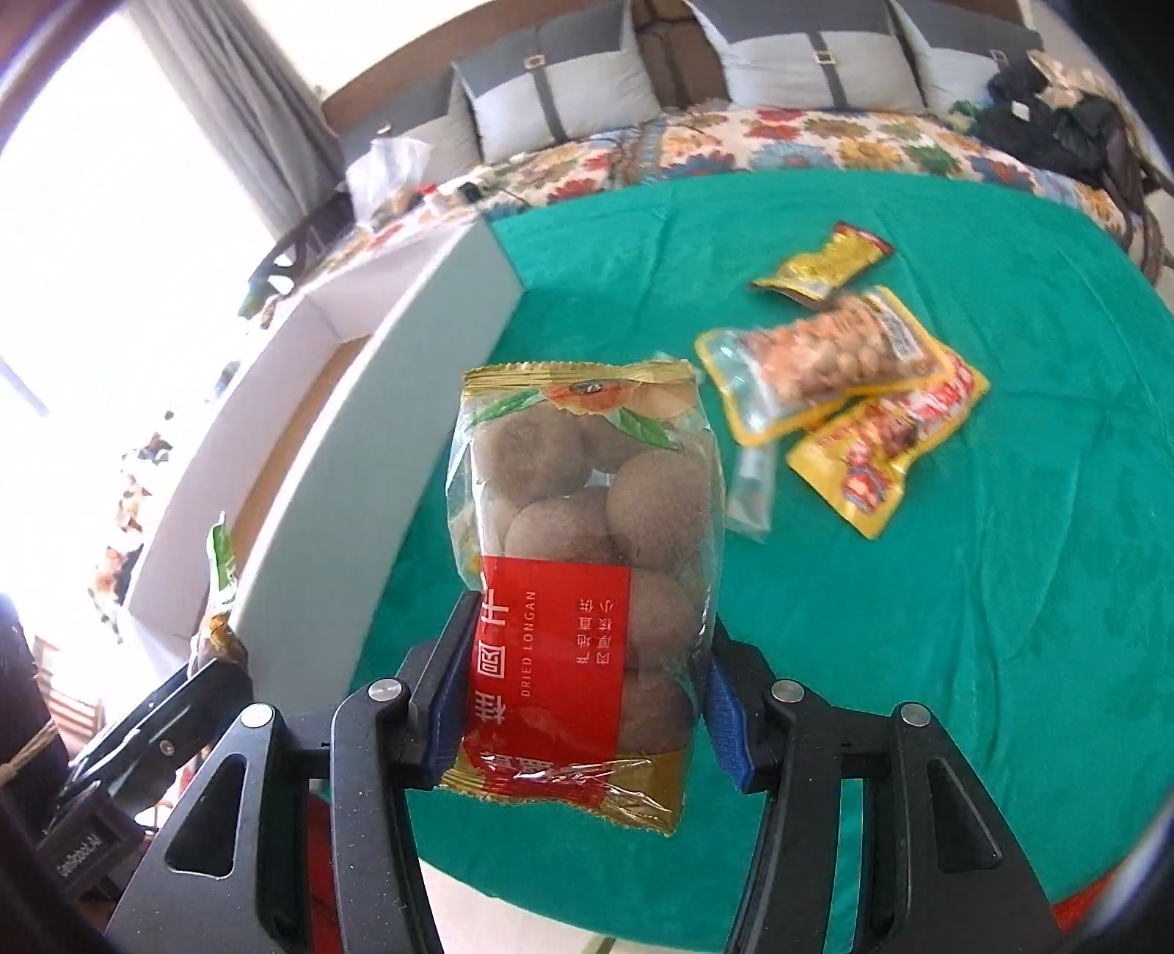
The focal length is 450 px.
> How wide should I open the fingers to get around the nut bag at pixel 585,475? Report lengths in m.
Around 0.052m across.
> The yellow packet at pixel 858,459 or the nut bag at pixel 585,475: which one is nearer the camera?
Looks like the nut bag.
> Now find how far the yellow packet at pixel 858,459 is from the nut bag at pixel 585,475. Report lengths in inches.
Straight line: 7.1in.
